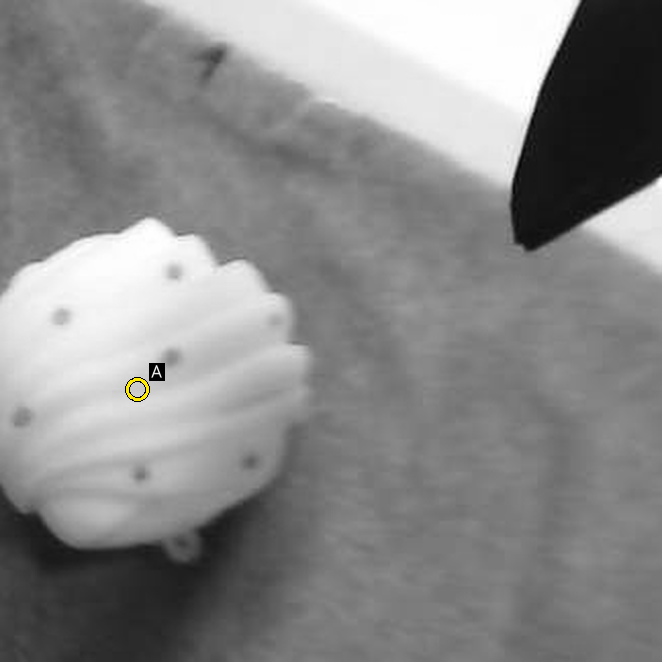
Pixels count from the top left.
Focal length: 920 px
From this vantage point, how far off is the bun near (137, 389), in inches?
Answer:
5.6 inches
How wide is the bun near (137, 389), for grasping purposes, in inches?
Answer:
2.1 inches
